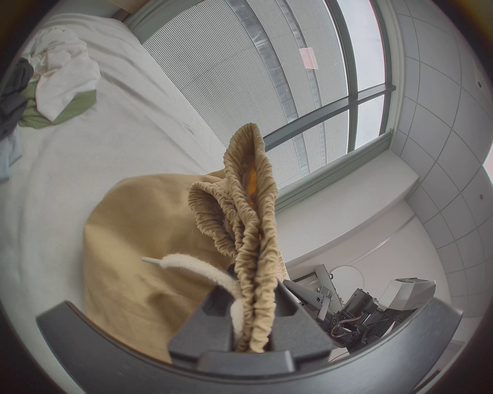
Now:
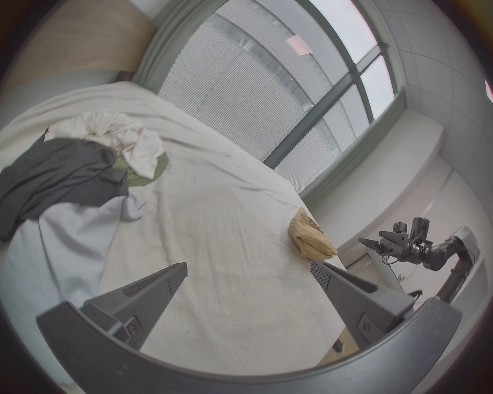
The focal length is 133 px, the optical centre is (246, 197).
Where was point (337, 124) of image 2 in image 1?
[313, 144]
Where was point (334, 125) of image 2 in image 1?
[310, 144]
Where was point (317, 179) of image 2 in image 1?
[280, 191]
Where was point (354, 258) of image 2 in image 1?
[299, 275]
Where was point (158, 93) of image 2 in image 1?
[143, 43]
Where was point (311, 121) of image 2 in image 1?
[292, 131]
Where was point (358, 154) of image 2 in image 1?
[325, 179]
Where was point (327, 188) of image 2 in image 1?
[287, 203]
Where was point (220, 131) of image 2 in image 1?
[193, 109]
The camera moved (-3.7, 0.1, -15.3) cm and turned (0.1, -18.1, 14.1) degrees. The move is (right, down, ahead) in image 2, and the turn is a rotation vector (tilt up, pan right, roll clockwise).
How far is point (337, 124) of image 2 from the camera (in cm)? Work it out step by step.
Match in image 1: (313, 144)
Lens distortion: too large to triangulate
Estimated depth: about 130.2 cm
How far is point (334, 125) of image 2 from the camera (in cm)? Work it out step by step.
Match in image 1: (310, 144)
Lens distortion: too large to triangulate
Estimated depth: about 130.1 cm
